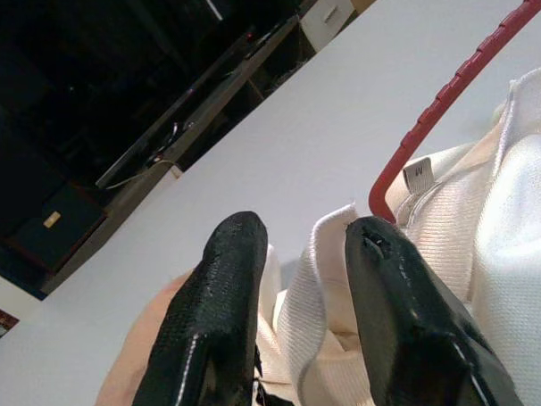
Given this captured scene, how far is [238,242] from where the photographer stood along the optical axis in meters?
0.08

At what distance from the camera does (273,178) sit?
37.1cm

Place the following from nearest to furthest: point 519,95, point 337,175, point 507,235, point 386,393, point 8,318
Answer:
point 386,393
point 507,235
point 519,95
point 337,175
point 8,318

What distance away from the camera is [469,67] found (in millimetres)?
135

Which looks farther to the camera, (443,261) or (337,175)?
(337,175)

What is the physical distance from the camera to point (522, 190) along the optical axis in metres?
0.10

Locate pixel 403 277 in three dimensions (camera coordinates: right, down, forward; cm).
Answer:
(2.5, 1.4, 6.8)

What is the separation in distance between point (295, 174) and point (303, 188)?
36mm

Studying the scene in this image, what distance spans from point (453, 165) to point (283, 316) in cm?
11.3

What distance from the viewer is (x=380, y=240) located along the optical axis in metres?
0.08

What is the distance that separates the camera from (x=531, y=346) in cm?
7.8

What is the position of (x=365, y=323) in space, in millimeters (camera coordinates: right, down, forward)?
(21, 27, 81)

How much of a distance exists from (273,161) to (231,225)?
317 mm

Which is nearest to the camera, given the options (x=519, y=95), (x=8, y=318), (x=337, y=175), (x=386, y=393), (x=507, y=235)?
(x=386, y=393)

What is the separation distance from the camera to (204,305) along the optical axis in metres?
0.06

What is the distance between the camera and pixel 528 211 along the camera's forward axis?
0.10 meters

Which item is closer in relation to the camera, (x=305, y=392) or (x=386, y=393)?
(x=386, y=393)

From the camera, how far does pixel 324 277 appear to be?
0.353 feet

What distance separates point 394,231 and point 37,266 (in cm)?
111.9

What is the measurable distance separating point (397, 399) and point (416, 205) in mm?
106

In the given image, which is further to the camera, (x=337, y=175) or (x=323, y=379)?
(x=337, y=175)

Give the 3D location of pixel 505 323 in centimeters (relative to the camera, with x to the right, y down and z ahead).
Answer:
(5.5, 2.8, 8.3)
